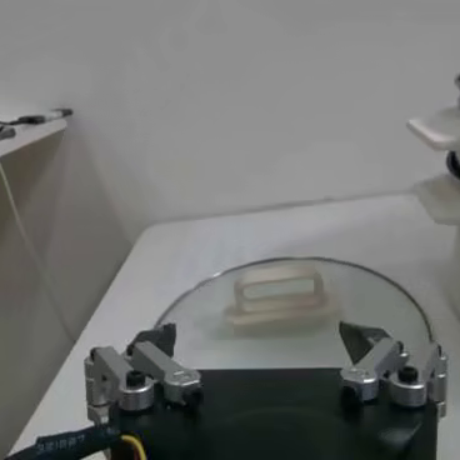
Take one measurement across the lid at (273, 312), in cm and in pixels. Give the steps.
Physical size ≈ 28.3 cm
Endpoints: (162, 315), (421, 310)
Size in pixels = √((421 - 162)² + (315 - 310)²) = 259 px
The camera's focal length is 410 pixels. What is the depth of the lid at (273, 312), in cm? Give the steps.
Distance from the camera = focal length · physical size / size in pixels = 410 · 28.3 / 259 = 44.8 cm
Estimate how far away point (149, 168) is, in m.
0.727
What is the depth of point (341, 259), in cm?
53.9
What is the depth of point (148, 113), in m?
0.690
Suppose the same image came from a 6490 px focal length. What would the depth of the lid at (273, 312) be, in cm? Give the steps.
Distance from the camera = focal length · physical size / size in pixels = 6490 · 28.3 / 259 = 709.1 cm
